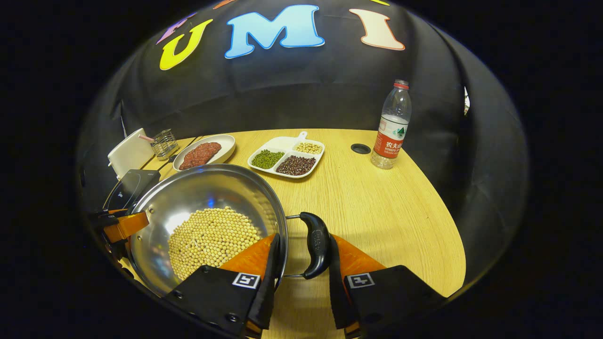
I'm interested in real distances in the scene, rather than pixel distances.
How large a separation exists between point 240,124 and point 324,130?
0.331 meters

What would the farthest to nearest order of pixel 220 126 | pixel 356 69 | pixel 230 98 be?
pixel 220 126 → pixel 230 98 → pixel 356 69

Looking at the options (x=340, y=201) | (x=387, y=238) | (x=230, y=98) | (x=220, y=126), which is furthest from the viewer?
(x=220, y=126)

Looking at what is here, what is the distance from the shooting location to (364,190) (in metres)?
0.271

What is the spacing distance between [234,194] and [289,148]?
0.199 m

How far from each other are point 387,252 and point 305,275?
143mm

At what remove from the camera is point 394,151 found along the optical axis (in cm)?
28.3

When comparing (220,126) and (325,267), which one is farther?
(220,126)

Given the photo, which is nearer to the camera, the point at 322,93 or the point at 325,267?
the point at 325,267

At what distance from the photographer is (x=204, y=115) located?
0.513m

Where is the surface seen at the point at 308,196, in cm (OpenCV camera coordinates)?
(1.1, 4.7, 26.9)

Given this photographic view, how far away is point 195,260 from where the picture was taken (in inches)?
5.68

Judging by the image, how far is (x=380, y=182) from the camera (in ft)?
0.930

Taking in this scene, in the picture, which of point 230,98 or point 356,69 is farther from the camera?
point 230,98

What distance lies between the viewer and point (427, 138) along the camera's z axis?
0.459m

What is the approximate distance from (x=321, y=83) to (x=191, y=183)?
494mm

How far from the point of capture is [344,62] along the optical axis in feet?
1.184

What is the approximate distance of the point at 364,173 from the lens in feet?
1.028

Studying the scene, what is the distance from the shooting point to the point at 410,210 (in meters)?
0.217

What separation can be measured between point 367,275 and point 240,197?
0.215m

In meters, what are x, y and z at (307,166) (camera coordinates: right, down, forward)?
(0.011, -0.015, 0.318)

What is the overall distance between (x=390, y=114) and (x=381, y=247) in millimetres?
271

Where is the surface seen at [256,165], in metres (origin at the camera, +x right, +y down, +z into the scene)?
(-0.105, -0.018, 0.333)
